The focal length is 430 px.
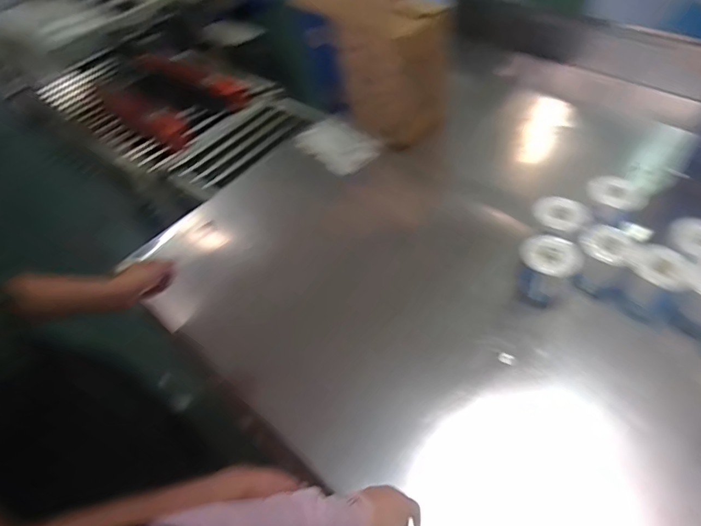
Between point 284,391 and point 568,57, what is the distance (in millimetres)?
2034

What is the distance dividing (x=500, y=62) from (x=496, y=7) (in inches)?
11.99

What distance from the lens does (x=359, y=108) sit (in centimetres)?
129.0

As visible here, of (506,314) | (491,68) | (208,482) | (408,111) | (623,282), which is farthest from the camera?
(491,68)

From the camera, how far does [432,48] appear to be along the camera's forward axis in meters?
1.099

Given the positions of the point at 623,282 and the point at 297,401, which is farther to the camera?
the point at 297,401

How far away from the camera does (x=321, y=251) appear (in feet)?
3.873

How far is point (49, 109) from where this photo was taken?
5.927 feet

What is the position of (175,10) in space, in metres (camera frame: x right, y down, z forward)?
(-0.598, -0.874, 1.564)

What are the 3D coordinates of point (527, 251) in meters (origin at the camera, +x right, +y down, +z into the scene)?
(0.372, -0.024, 0.866)

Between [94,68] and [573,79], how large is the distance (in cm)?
209.9

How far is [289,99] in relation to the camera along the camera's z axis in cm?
201.1

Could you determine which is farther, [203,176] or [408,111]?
[203,176]

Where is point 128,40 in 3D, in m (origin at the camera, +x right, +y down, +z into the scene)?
(-0.697, -0.705, 1.449)

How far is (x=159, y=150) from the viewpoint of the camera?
185.3 centimetres

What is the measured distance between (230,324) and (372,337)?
16.09 inches

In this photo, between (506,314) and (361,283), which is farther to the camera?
(361,283)

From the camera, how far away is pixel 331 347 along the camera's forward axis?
4.115ft

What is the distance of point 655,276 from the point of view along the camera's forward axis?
78.1cm

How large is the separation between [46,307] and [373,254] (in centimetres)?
78.4

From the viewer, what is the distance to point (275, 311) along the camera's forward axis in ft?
3.777

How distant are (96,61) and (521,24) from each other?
1689 millimetres

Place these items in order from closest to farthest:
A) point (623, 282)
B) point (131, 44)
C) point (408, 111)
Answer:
1. point (623, 282)
2. point (408, 111)
3. point (131, 44)
